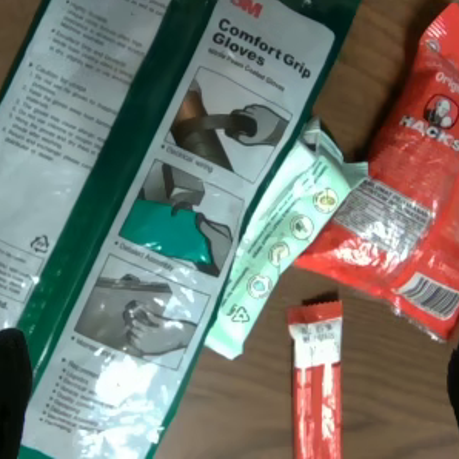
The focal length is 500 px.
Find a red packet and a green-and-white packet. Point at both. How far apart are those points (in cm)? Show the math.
Red packet: pixel (313, 319), depth ~ 28.4 cm
Green-and-white packet: pixel (313, 182), depth ~ 25.5 cm
Offset across the image ~ 7.8 cm
Depth offset = 28.4 - 25.5 = 2.9 cm
Distance = sqrt(offset across the image**2 + depth offset**2) = sqrt(7.8**2 + 2.9**2) = 8.3 cm
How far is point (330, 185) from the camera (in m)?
0.258
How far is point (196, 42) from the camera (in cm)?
23.2
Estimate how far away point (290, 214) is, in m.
0.254
